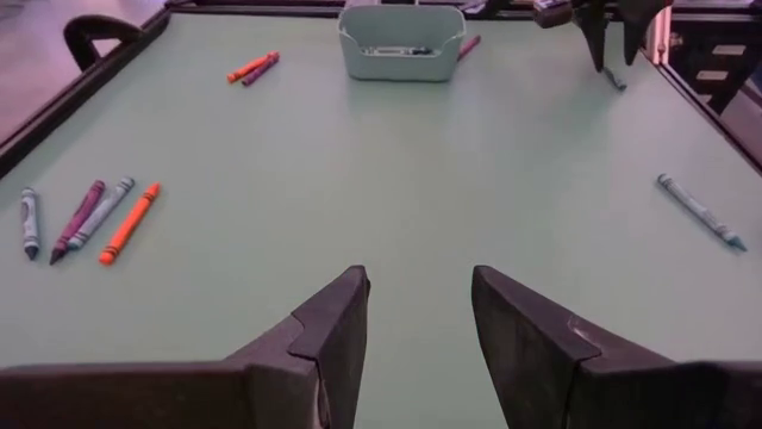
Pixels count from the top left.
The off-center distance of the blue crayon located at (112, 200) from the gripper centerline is 23.9 cm to the left.
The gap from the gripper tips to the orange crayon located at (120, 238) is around 27.7 cm.
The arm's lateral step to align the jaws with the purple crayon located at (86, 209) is 25.3 cm to the left.
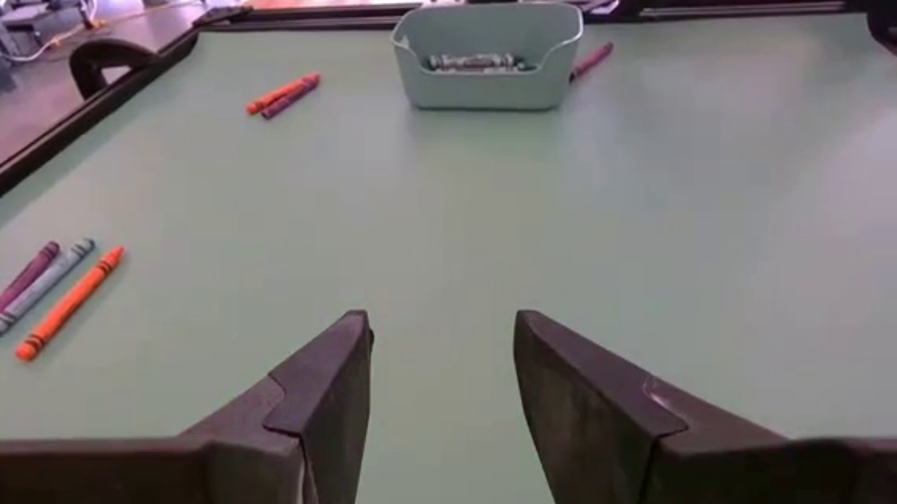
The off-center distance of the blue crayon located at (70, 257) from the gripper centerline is 21.6 cm to the left.
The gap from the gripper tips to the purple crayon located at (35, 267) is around 31.1 cm.
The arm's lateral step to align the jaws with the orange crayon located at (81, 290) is 19.2 cm to the left.
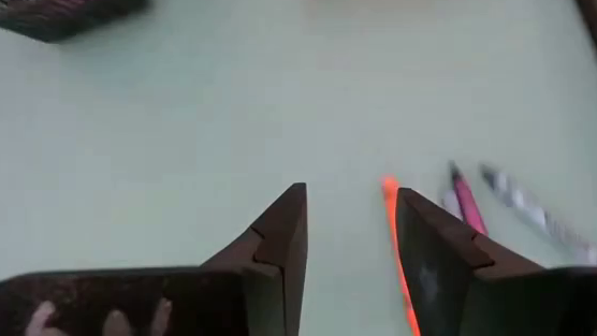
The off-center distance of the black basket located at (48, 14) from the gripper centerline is 20.1 cm to the left.
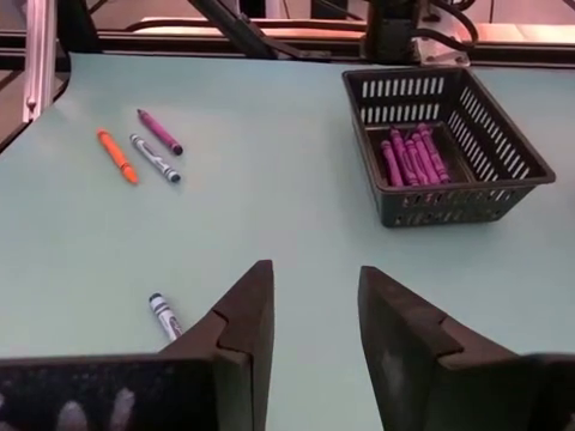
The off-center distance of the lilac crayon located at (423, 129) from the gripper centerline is 11.7 cm to the right.
